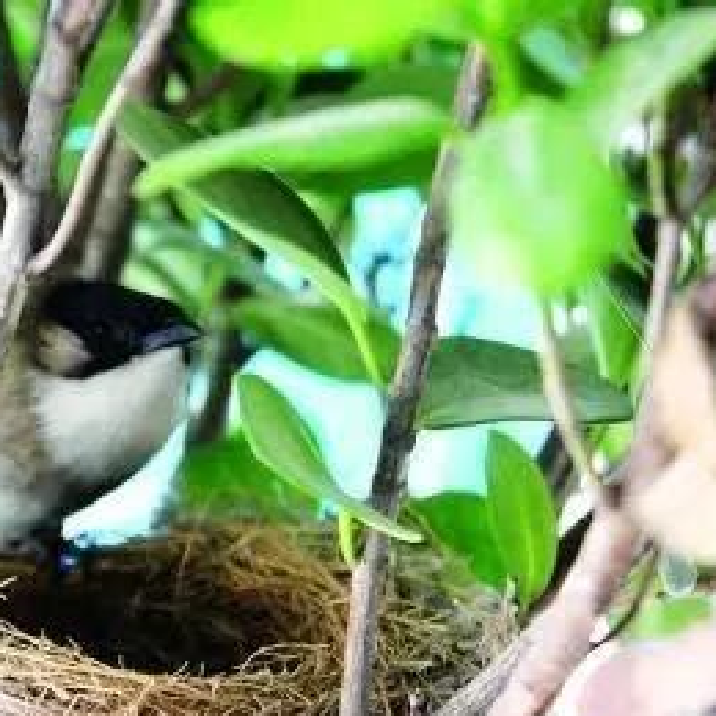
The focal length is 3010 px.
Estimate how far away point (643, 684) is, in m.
0.54
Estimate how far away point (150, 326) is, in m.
1.04
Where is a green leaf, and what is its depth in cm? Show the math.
Location: (307, 144)
Edge pixels: (139, 180), (447, 119)
Apparent size = √((447 - 139)² + (180 - 119)²) = 314 px
Physical size ≈ 5.5 cm
Distance = focal length × physical size / apparent size = 3010 × 5.5 / 314 = 52.7 cm
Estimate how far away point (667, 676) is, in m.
0.54
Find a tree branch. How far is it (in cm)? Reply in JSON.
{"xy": [397, 450], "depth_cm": 66.7}
